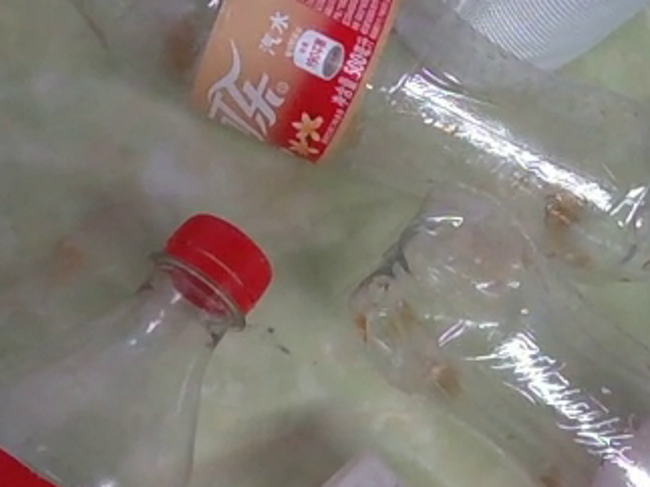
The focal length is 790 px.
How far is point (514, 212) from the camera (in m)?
0.260
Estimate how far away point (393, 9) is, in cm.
22.5
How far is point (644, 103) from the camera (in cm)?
33.0
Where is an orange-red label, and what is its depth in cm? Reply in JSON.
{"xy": [308, 11], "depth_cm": 21.7}
